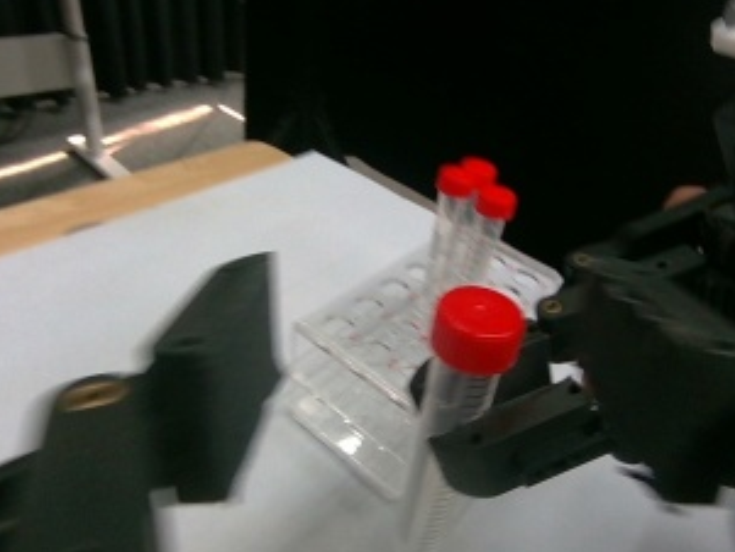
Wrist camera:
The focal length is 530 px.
From where the picture was taken, pixel (545, 321) is about 15.3 cm away.
From the viewpoint of this photo, pixel (10, 194) is 153.1 cm away.
In the real scene, pixel (372, 106) and pixel (484, 128) are separated by 35.5 cm, point to point.
The image puts pixel (372, 106) at a depth of 133.3 cm.
